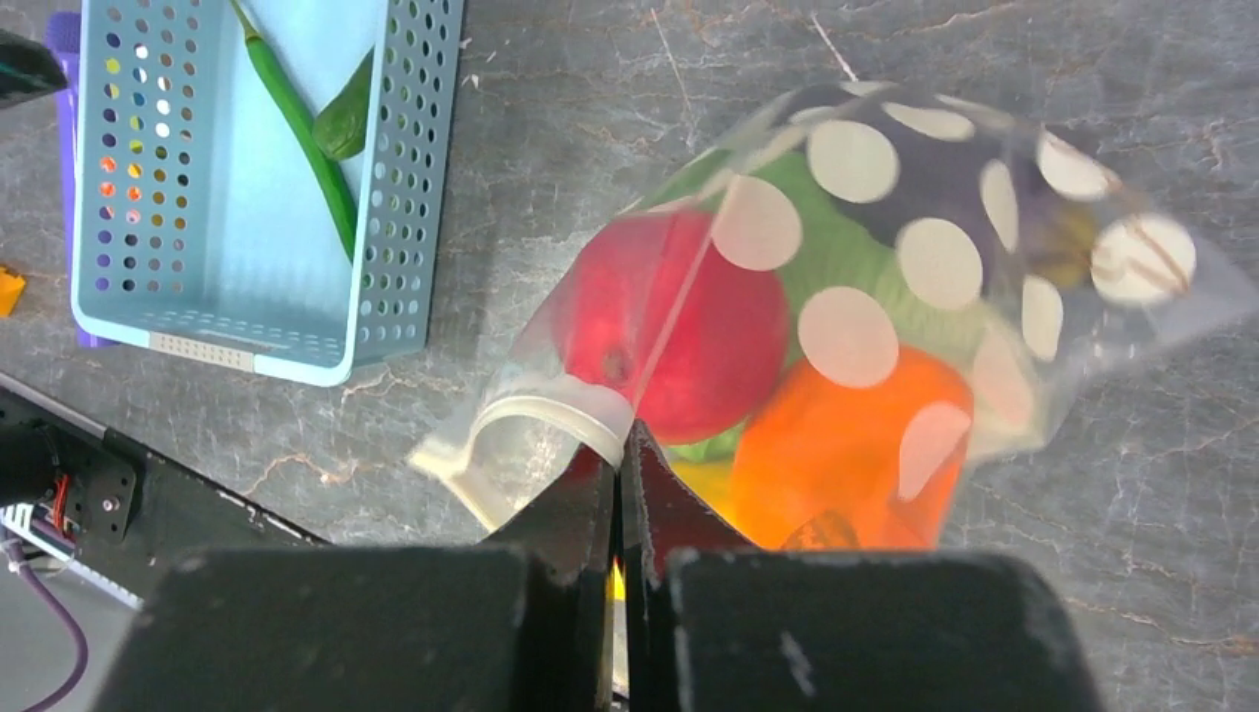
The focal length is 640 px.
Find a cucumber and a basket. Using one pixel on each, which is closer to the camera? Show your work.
Cucumber: at (339, 129), depth ≈ 38.2 cm
Basket: at (216, 281), depth ≈ 46.2 cm
Depths: 38.2 < 46.2
Closer: cucumber
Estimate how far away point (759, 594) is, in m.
0.033
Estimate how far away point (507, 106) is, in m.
0.393
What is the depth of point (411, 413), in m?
0.428
